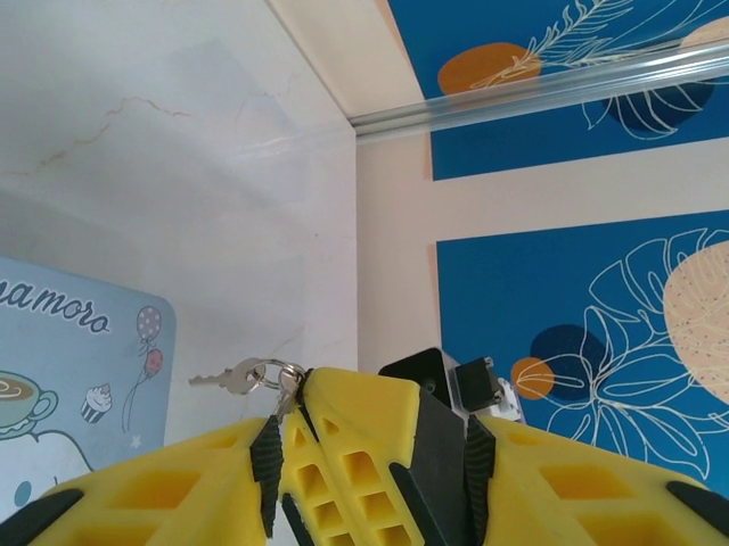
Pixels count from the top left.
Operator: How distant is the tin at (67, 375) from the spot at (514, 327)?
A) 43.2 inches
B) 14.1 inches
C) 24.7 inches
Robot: C)
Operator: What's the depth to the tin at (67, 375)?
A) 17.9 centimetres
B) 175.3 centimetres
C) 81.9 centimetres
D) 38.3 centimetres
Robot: A)
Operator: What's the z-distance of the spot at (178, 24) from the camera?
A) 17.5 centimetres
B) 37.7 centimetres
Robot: B)
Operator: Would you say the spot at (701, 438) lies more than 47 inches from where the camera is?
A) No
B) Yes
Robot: A)
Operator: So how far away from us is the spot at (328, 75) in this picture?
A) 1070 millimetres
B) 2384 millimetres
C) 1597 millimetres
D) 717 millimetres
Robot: D)
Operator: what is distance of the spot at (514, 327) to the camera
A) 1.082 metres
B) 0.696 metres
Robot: B)
